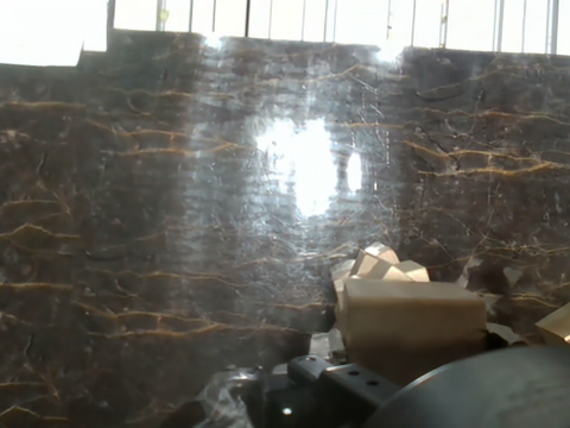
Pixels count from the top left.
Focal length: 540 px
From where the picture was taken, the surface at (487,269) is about 42.7 centimetres away.
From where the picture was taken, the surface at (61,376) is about 44.5 centimetres away.
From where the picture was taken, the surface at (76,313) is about 44.6 centimetres away.
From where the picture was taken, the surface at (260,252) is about 43.8 centimetres away.
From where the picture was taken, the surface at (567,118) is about 42.5 centimetres away.
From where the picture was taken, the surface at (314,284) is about 43.5 centimetres away.
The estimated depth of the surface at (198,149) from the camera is 44.2 centimetres.
